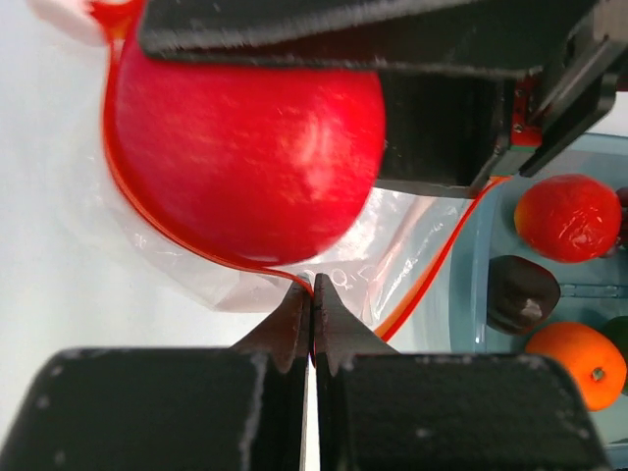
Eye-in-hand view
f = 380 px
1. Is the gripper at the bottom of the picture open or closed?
It is closed, with its fingertips pinched together on the bag's orange-red edge.
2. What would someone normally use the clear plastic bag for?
It is normally used for storing or carrying things such as food.
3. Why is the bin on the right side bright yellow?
The bin on the right isn't yellow; it is a pale grayish blue.
4. Guess how far the glossy round red fruit at [244, 147] is from the lens. [inches]
That's 3.2 inches.
5. Please determine how far apart the glossy round red fruit at [244, 147] and the surface at [173, 122] are. [inches]
The distance is about 0.6 inches.
